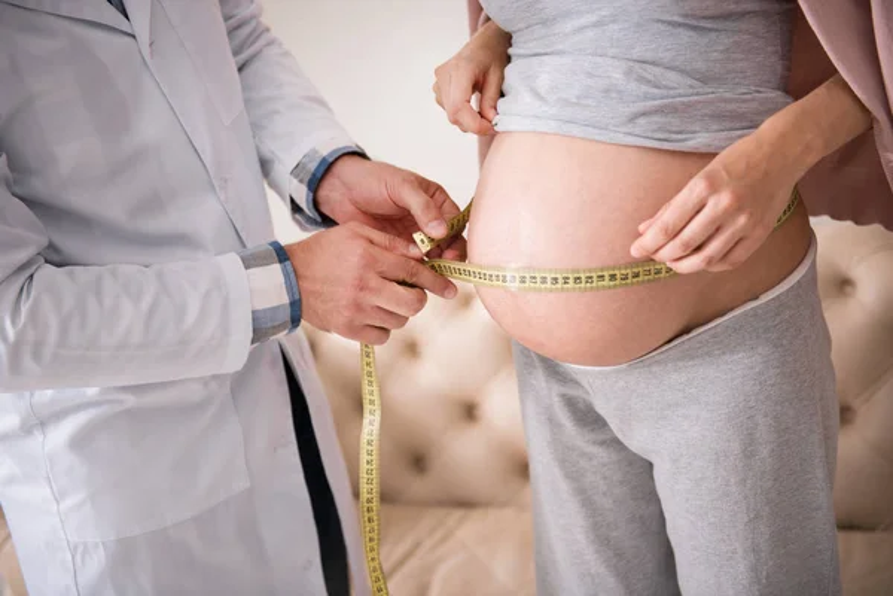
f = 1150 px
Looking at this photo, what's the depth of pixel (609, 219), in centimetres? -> 97.7 centimetres
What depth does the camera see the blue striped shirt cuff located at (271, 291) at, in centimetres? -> 107.4 centimetres
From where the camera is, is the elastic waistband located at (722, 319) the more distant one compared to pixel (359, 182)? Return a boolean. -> false
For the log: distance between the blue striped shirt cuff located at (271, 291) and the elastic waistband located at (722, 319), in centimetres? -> 41.1 centimetres
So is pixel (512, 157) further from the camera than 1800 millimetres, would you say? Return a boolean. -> false
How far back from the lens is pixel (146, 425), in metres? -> 1.107 metres
